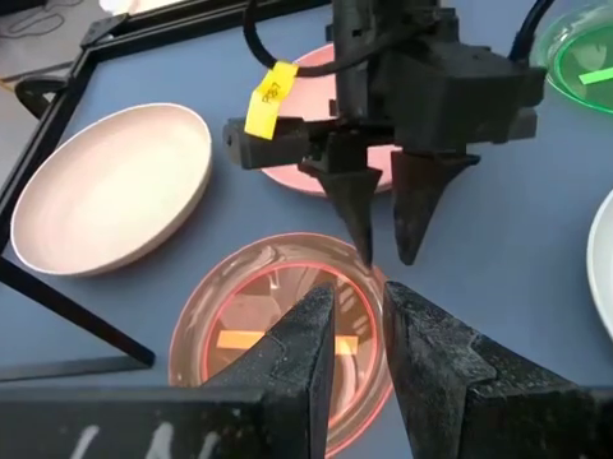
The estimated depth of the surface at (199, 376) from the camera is 281 millimetres.
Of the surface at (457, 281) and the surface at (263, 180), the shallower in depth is the surface at (457, 281).
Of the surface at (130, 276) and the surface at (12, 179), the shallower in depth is the surface at (130, 276).
